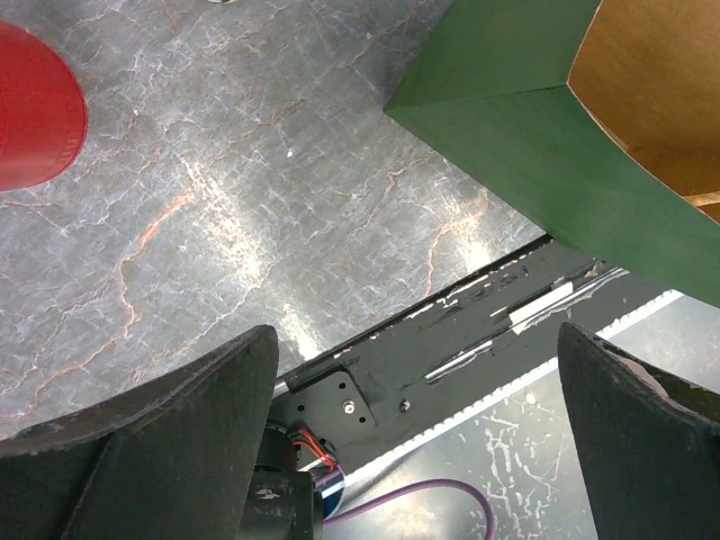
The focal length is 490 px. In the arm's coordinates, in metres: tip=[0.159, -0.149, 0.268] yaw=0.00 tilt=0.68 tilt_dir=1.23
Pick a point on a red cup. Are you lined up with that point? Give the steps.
Red cup: pixel (11, 104)
Going straight down, the gripper lands at: (332, 218)
Offset right in the image ≈ -0.162 m
Offset up in the image ≈ 0.077 m
Image right, in the arm's axes = (cos(yaw), sin(yaw)) = (cos(0.00), sin(0.00)) = (1.000, 0.000)
Image up, in the arm's axes = (-sin(yaw), cos(yaw)) = (0.000, 1.000)
Move = offset right · image right + offset up · image up = -0.162 · (1.000, 0.000) + 0.077 · (0.000, 1.000) = (-0.162, 0.077) m
New position = tip + move = (0.159, -0.149) + (-0.162, 0.077) = (-0.003, -0.072) m
Distance to move = √((-0.162)² + 0.077²) = 0.179 m
Lined up (within 0.02 m)? 0.179 ≥ 0.02, so no
